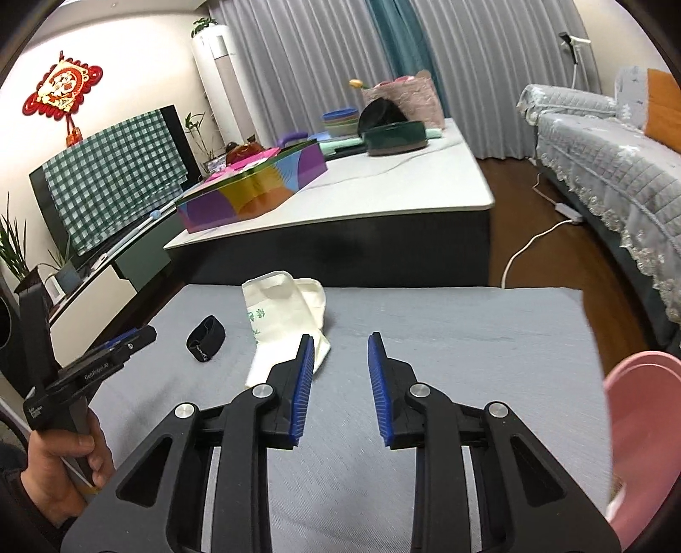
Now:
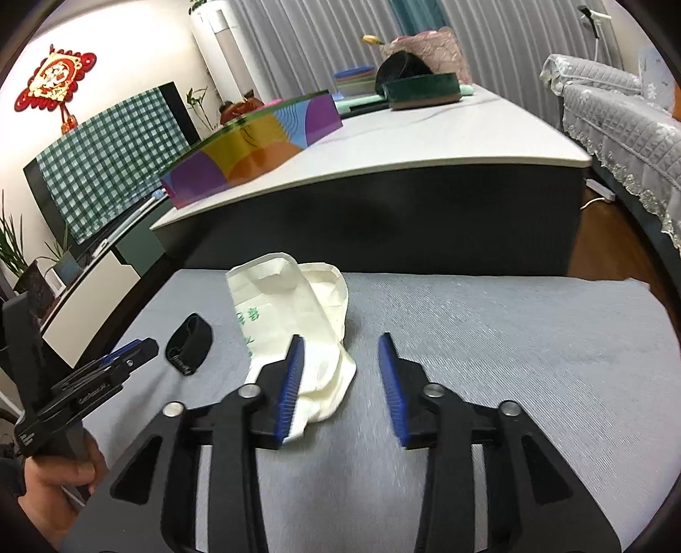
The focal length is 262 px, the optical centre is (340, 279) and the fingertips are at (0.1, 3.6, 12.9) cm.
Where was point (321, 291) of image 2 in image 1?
[308, 297]
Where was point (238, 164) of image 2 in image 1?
[247, 204]
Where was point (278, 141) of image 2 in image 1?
[277, 187]
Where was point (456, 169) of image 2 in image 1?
[413, 215]
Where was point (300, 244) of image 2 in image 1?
[292, 265]
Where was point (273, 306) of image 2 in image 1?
[275, 307]
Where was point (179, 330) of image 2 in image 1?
[198, 327]
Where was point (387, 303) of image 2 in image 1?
[353, 306]
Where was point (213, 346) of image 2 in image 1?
[225, 340]
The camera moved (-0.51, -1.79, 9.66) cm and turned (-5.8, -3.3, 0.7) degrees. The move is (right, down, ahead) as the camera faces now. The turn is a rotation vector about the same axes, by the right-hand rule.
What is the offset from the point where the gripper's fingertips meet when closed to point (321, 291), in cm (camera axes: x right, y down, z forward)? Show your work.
In image 1: (308, 297)
Lens distortion: small
Without the rotation = (308, 297) rotated by (5.8, 3.3, -0.7) degrees = (323, 271)
Shift in y = 271 − 291 = -20 px
Pixels from centre = 271 − 279 = -8 px
Depth = (focal length × move down − pixels from centre × move ahead) ÷ shift = (262 × (-1.79) − (-8) × 9.66) ÷ (-20) = (-468.98 − (-77.28)) ÷ (-20) = -391.7 ÷ (-20) = 19.6 cm
Right of the camera = (x − centre x) × depth ÷ focal length = (321 − 340) × 19.6 ÷ 262 = -1.4 cm
Down from the camera = (y − centre y) × depth ÷ focal length = (291 − 279) × 19.6 ÷ 262 = 0.9 cm
From the fingertips = (right, down, depth) − fingertips = (-1.4, 0.9, 19.6) − (0.1, 3.6, 12.9) = (-1.5, -2.7, 6.7) cm
Would closing now pinch that exact spot? no
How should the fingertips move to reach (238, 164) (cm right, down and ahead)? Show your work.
In image 1: (247, 204)
Lens distortion: too large to triangulate
Estimated depth ≈ 26.0 cm
Right of the camera ≈ -11.5 cm
Down from the camera ≈ -13.0 cm
From the fingertips = (right, down, depth) − fingertips = (-11.5, -13.0, 26.0) − (0.1, 3.6, 12.9) = (-11.6, -16.6, 13.1) cm
Would closing now pinch that exact spot? no
